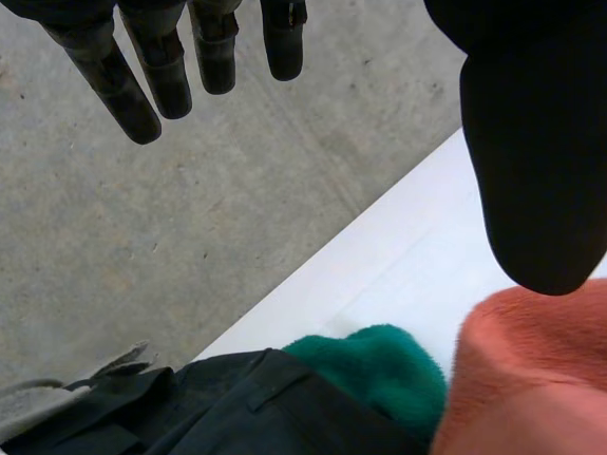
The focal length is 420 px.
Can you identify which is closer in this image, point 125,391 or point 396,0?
point 125,391

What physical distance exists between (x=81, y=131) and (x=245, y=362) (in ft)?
1.099

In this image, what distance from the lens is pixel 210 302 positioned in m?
0.567

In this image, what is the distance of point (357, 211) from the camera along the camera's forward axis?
618 millimetres

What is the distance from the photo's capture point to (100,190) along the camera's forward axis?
503 mm

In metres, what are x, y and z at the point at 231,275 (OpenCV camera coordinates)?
(-0.099, 0.066, 0.572)

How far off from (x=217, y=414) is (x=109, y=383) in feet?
0.371

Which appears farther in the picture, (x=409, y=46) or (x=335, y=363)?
(x=409, y=46)

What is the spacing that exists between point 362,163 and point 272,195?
143mm

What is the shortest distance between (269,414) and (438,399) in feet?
0.363

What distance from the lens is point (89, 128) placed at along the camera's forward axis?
19.26 inches

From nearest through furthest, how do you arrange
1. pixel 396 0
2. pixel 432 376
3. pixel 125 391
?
pixel 432 376
pixel 125 391
pixel 396 0

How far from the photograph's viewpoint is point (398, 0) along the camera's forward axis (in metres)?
0.596

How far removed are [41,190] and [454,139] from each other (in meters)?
0.560

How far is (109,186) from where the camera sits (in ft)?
1.659

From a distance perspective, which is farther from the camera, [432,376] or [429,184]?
[429,184]

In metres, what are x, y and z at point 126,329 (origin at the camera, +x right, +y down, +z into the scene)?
(-0.233, 0.135, 0.536)

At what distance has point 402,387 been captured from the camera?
26.7 cm

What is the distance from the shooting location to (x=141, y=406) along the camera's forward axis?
0.323 m

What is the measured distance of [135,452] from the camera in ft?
0.939

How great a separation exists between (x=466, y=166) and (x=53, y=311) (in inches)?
21.70

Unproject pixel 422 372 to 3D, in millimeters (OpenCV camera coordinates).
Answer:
(78, 95, 270)

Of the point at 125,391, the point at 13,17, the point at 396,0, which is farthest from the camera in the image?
the point at 396,0
